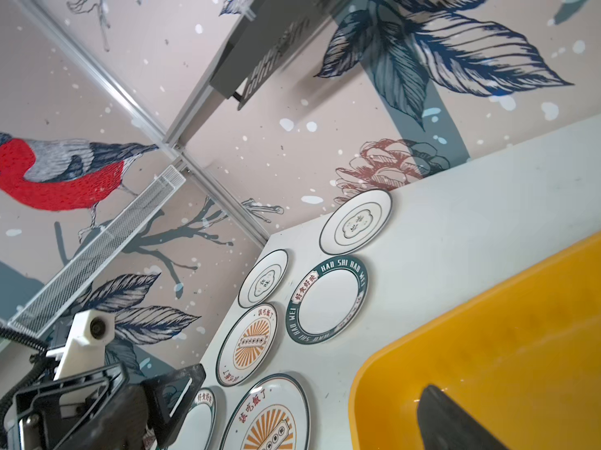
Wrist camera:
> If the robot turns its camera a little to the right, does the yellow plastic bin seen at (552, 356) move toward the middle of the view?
Yes.
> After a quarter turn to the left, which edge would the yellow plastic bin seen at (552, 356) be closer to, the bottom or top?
Top.
